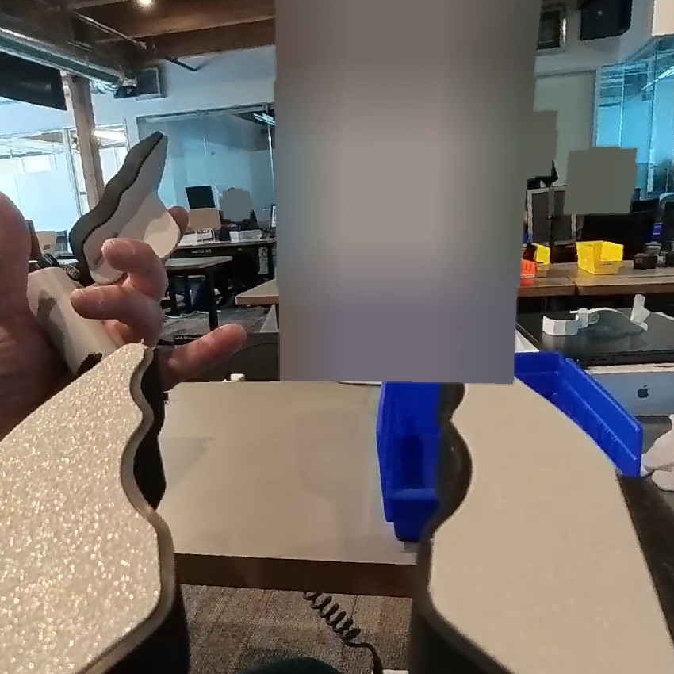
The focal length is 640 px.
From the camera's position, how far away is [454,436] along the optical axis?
0.099m

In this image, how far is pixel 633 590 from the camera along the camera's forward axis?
0.073 m

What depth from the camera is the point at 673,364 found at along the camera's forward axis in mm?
813

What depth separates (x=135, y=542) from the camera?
77 mm

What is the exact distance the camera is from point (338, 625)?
4.595ft

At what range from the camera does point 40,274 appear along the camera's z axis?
34.4 centimetres

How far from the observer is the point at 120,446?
94 mm

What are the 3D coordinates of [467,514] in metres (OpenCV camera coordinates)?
(0.017, 0.024, 0.084)

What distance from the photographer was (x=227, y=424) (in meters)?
0.901

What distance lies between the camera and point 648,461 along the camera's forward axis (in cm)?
67.9
